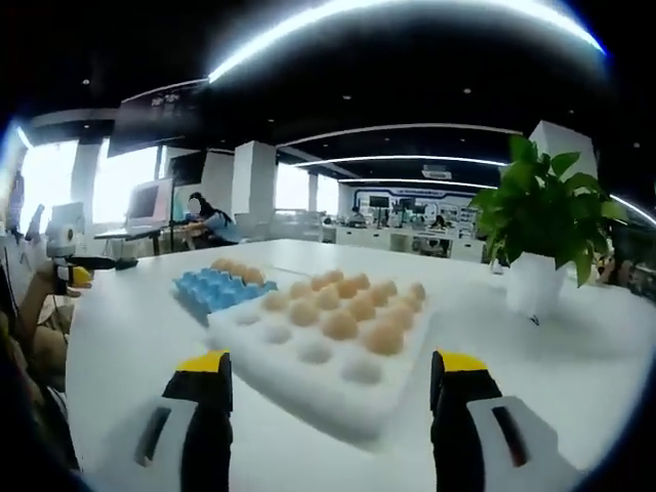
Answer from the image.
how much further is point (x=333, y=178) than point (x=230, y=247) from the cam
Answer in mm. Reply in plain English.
How much farther point (x=333, y=178) is than point (x=230, y=247) from the camera: 4363 mm.
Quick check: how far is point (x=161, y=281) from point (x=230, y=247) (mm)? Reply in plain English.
A string stretched from point (x=161, y=281) to point (x=230, y=247) would measure 304 mm.
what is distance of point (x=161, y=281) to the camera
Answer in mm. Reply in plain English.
Point (x=161, y=281) is at a depth of 338 mm.
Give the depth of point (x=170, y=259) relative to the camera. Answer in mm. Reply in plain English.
The distance between the lens and point (x=170, y=259) is 441 mm.
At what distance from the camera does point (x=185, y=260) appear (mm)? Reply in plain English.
Seen from the camera, point (x=185, y=260) lies at a depth of 457 mm.
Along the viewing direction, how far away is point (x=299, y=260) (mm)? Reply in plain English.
From where the picture was taken, point (x=299, y=260) is about 633 mm away.
